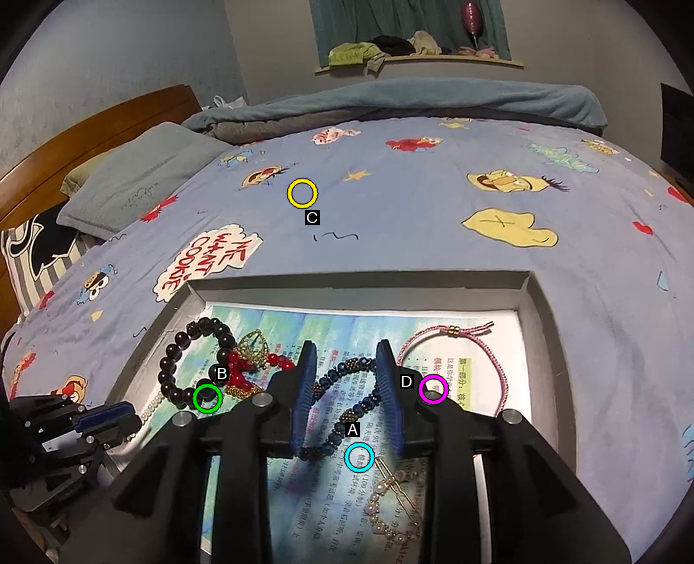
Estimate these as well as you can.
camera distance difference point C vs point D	27.8 centimeters
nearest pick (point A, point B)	point A
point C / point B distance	34.0 centimeters
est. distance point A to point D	5.5 centimeters
